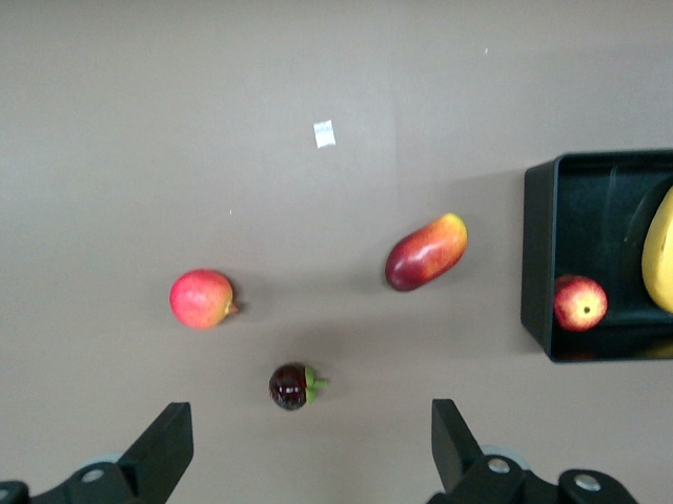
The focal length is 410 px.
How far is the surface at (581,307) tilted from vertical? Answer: About 77 deg
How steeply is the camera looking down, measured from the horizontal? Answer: About 81 deg
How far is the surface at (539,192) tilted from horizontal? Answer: About 84 deg
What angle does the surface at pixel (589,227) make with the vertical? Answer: About 89 deg
